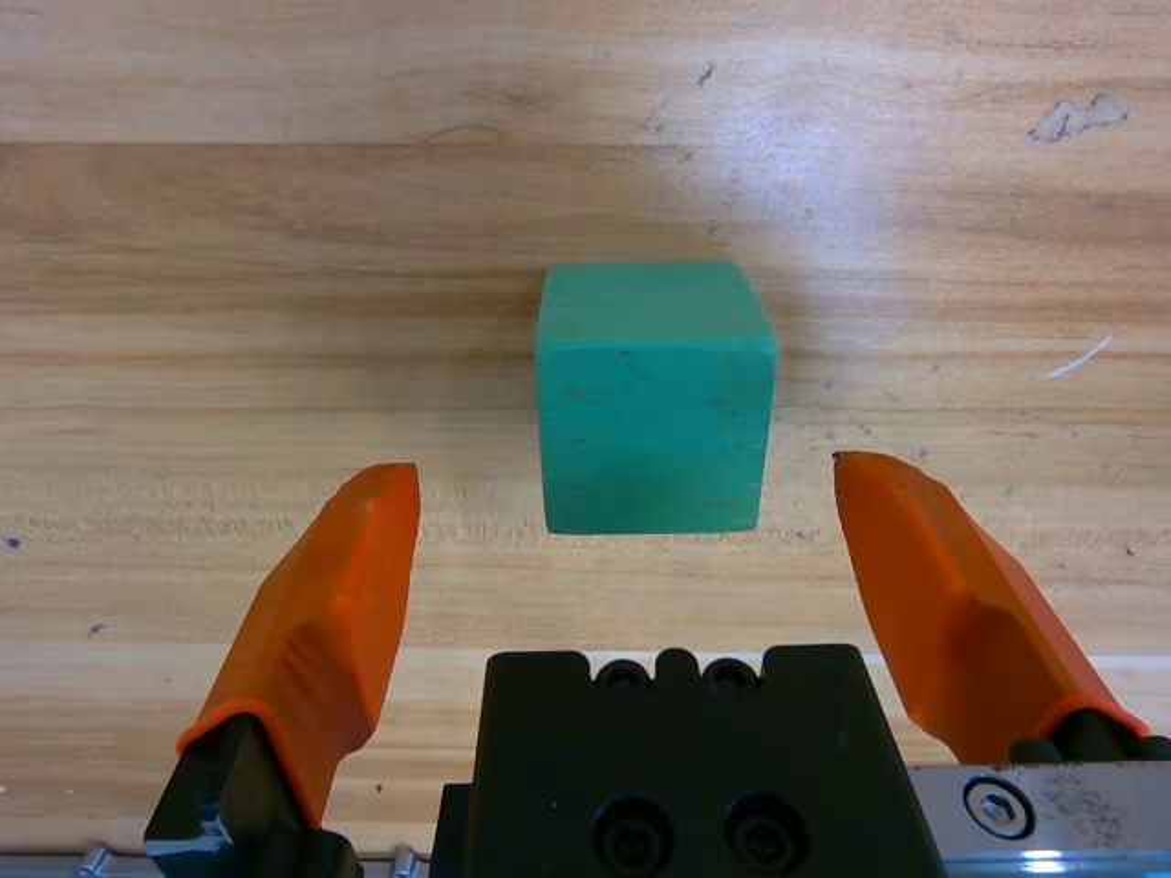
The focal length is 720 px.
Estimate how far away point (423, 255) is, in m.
0.150
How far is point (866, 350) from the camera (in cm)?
16.0
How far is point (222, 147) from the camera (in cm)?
14.0
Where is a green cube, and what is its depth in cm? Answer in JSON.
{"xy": [655, 355], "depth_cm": 11.7}
